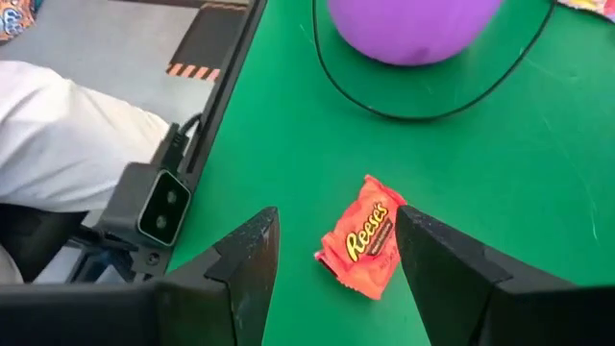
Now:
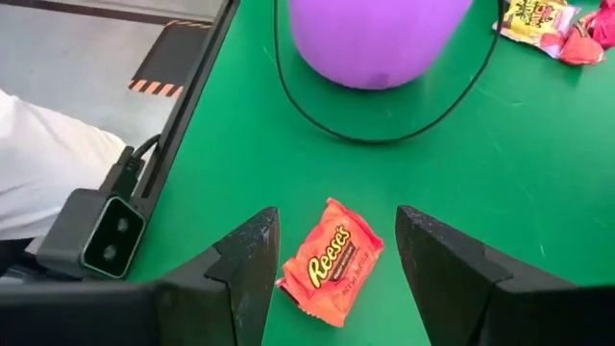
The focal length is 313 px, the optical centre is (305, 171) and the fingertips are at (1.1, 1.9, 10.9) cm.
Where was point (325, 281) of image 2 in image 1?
[363, 255]
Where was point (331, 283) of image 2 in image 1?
[368, 257]
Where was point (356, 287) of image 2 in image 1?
[394, 262]
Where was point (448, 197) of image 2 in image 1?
[491, 176]
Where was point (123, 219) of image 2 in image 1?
[171, 192]
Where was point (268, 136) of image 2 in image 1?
[305, 114]
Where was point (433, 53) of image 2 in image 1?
[478, 28]
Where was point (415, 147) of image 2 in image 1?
[457, 124]
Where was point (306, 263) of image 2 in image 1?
[343, 238]
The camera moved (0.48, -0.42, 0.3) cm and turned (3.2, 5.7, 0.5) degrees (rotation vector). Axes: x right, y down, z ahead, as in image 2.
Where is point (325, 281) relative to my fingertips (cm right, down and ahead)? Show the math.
Match in image 1: (363, 255)
Lens distortion: small
With the camera's turn undone = (363, 255) rotated by (-3.2, -5.7, -0.5) degrees = (333, 272)
Parallax in y = 272 - 281 = -9 px, too small to triangulate
Depth by eye: about 19.6 cm
Right of the camera = (x - centre x) * depth / focal length = (325 - 305) * 19.6 / 313 = 1.3 cm
Down from the camera = (y - centre y) * depth / focal length = (281 - 171) * 19.6 / 313 = 6.9 cm
From the fingertips = (right, down, depth) - fingertips = (1.3, 6.9, 19.6) - (1.1, 1.9, 10.9) = (0.2, 5.0, 8.7) cm
Between the fingers? no
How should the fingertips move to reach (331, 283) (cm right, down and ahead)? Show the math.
Match in image 1: (368, 257)
Lens distortion: small
With the camera's turn undone = (368, 257) rotated by (-3.2, -5.7, -0.5) degrees = (338, 274)
Parallax in y = 274 - 283 = -9 px, too small to triangulate
Depth by eye: about 19.6 cm
Right of the camera = (x - centre x) * depth / focal length = (331 - 305) * 19.6 / 313 = 1.6 cm
Down from the camera = (y - centre y) * depth / focal length = (283 - 171) * 19.6 / 313 = 7.0 cm
From the fingertips = (right, down, depth) - fingertips = (1.6, 7.0, 19.6) - (1.1, 1.9, 10.9) = (0.5, 5.1, 8.7) cm
Between the fingers? no
